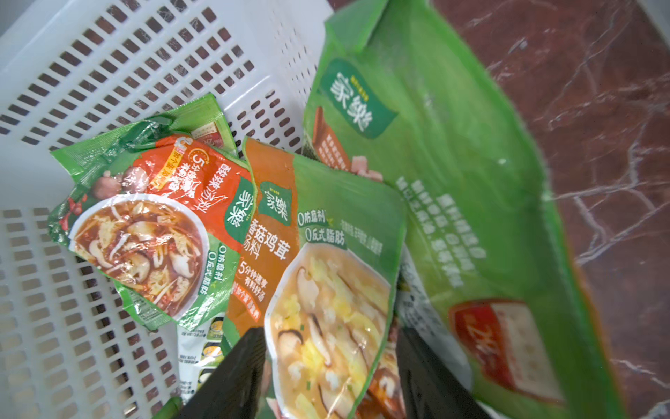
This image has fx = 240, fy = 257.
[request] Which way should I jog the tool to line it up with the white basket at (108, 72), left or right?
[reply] Left.
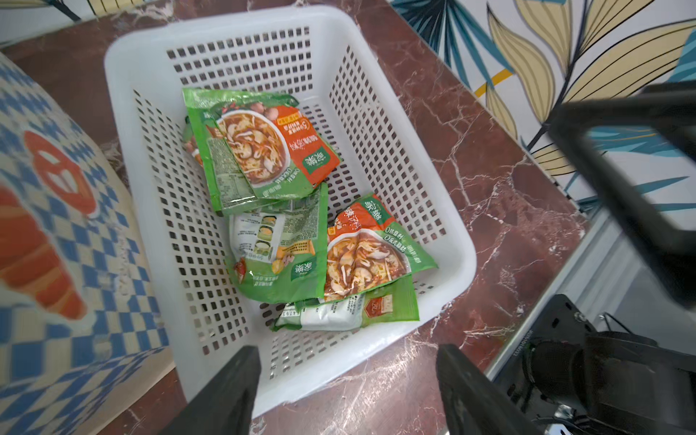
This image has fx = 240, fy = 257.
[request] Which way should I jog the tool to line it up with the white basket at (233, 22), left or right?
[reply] Left.
